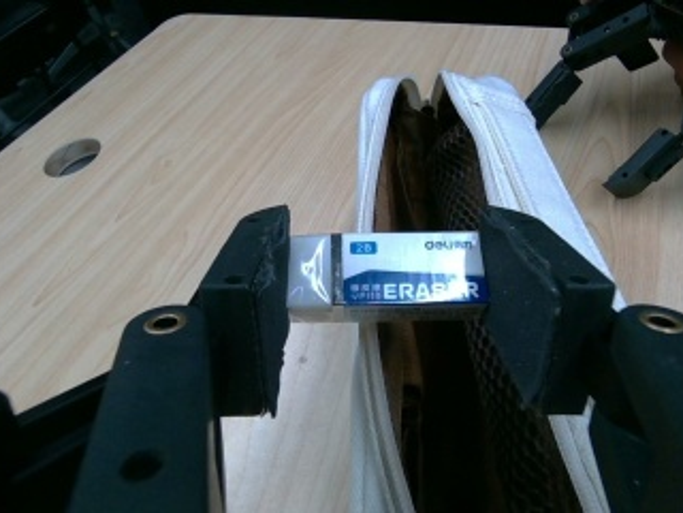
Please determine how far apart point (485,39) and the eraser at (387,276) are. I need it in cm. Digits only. 37.2
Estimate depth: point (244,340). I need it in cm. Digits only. 8.0
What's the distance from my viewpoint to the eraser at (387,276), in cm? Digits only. 10.2
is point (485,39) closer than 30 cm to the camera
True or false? false
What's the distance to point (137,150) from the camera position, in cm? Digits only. 38.5
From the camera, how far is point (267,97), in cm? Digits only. 39.9
